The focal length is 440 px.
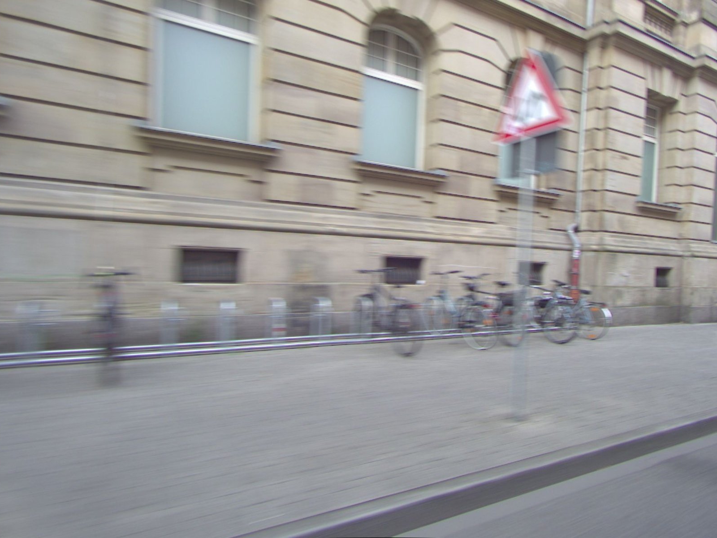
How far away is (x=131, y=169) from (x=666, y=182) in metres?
12.6

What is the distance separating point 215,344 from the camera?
6.30 metres

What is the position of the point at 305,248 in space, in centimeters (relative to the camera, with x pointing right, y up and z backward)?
(-85, 31, -722)

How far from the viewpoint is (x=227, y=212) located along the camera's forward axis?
22.2 ft

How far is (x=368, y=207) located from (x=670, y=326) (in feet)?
24.7

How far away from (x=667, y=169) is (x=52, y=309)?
13735 millimetres

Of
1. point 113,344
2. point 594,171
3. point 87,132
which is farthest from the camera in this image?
point 594,171

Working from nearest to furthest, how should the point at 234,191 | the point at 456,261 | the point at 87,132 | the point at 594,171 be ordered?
1. the point at 87,132
2. the point at 234,191
3. the point at 456,261
4. the point at 594,171

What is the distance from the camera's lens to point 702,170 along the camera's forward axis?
1167 cm

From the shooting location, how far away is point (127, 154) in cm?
622

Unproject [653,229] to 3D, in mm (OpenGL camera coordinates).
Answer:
(7724, 990, -11124)

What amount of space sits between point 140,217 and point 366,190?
367 cm

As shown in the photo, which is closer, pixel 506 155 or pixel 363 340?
pixel 506 155

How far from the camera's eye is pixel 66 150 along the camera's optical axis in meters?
5.95

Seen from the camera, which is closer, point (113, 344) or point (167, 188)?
point (113, 344)

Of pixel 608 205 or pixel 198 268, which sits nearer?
pixel 198 268

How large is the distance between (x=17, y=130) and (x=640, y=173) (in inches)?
531

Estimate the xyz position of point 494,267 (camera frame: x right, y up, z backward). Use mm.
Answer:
(2842, 25, -9089)

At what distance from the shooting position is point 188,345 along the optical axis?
6.20 metres

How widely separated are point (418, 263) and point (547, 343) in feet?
8.65

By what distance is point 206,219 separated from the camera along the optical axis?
6.50 meters

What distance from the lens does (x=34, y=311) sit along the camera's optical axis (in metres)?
5.62

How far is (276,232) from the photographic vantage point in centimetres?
696
